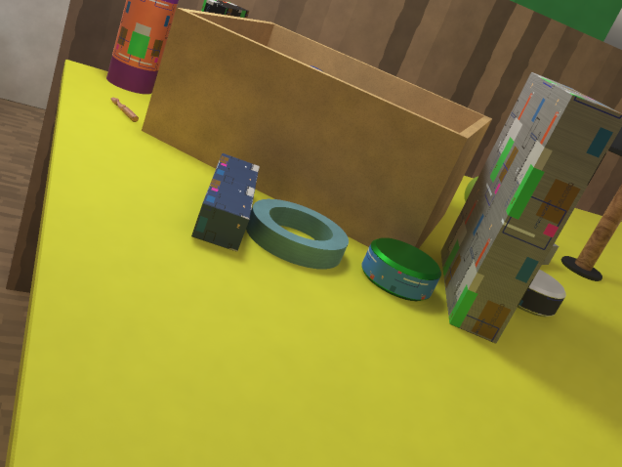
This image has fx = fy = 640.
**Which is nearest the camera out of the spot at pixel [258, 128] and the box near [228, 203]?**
the box near [228, 203]

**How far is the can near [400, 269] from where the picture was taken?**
68.2 cm

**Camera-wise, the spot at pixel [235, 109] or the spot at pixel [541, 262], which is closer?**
the spot at pixel [541, 262]

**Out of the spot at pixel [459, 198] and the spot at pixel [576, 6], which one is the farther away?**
the spot at pixel [576, 6]

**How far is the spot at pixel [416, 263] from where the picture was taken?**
70.7 cm

